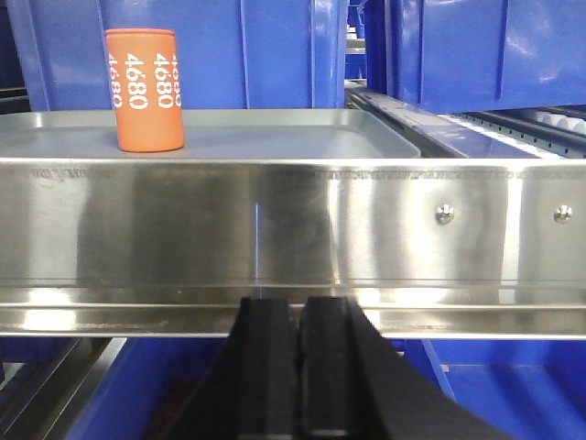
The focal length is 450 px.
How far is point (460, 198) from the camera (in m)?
0.217
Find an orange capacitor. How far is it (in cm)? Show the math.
Pixel: (145, 89)
Endpoints: (140, 29), (150, 151)
Size in the image = √((150 − 140)² + (151 − 29)²) = 122 px
Physical size ≈ 7.9 cm
Depth = focal length × physical size ÷ size in the image = 450 × 7.9 ÷ 122 = 29.1 cm
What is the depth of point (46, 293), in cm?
23.5
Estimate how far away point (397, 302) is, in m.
0.233
